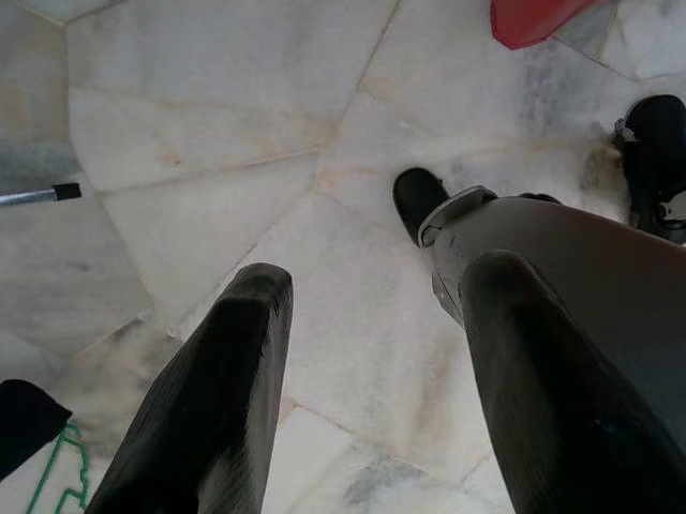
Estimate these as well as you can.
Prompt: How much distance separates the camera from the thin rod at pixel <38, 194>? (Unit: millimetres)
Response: 621 millimetres

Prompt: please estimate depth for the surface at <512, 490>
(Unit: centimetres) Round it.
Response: 8 centimetres

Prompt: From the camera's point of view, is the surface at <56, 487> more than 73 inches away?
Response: Nope

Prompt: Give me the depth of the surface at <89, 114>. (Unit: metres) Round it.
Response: 0.61 metres

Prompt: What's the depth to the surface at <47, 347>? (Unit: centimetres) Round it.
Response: 71 centimetres

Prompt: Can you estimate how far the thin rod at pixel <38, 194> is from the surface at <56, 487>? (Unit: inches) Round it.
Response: 21 inches

